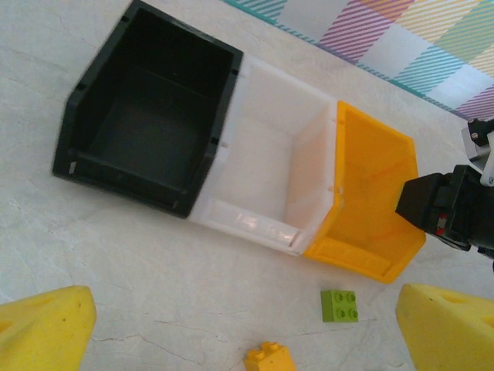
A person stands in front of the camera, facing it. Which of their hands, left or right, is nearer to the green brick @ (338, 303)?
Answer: Left.
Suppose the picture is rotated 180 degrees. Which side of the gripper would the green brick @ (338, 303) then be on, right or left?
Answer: Left.
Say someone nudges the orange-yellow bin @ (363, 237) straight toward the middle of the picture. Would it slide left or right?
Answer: Left.
